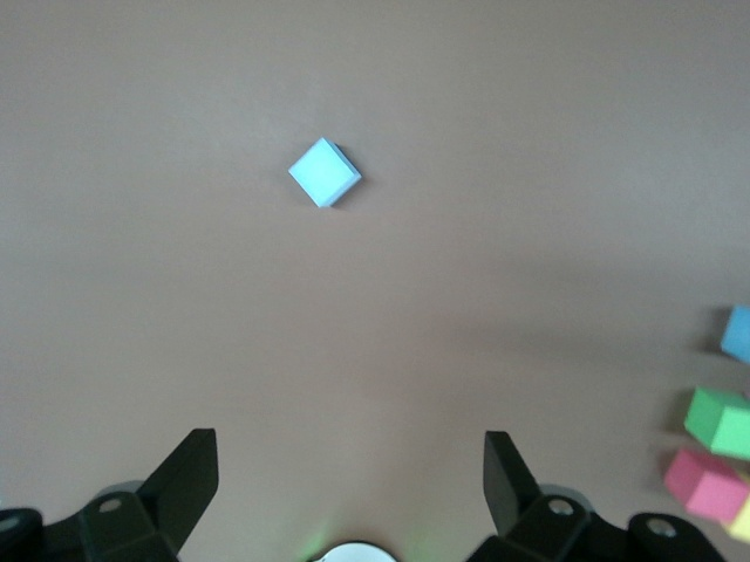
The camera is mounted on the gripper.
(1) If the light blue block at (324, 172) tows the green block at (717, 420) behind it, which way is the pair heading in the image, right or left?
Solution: Left.
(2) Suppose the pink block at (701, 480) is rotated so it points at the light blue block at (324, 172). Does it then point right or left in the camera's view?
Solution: Left.
